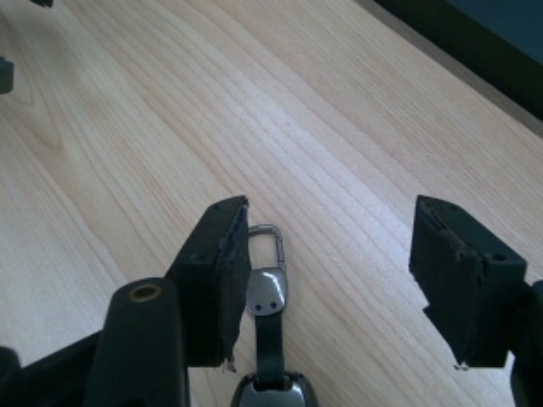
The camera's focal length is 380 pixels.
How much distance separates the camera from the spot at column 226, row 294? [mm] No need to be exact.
78 mm
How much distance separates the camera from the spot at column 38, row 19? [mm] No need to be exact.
257 mm
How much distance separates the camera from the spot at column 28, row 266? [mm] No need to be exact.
199 mm
